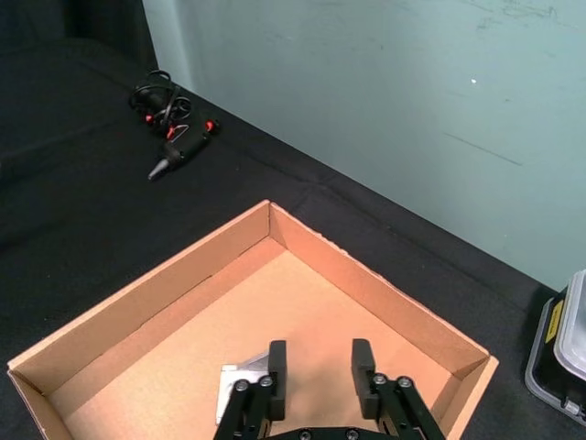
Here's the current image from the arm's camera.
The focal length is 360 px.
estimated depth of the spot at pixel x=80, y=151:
40.2 cm
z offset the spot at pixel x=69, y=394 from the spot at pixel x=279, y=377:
8.3 cm
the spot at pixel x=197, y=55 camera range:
94.8 cm
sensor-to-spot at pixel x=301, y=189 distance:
37.9 cm
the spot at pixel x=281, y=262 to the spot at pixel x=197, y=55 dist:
83.2 cm
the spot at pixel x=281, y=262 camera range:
30.8 cm
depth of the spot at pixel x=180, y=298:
27.6 cm
